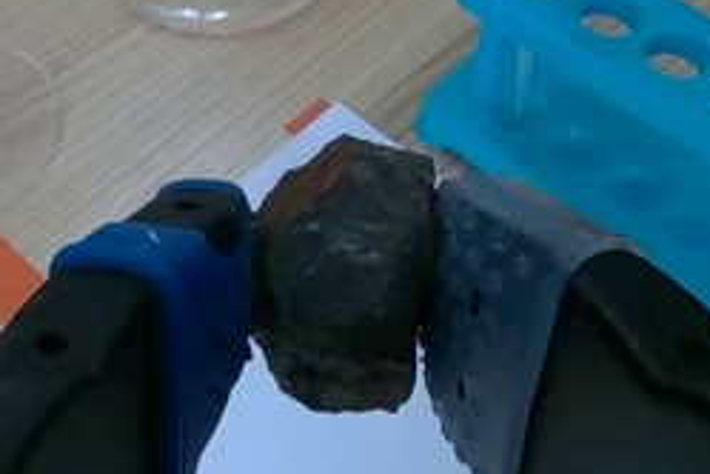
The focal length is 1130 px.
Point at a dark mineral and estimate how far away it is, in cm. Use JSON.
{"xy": [343, 281], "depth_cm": 13.6}
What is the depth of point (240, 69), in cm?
40.7
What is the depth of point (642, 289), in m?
0.107
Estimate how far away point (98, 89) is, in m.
0.405
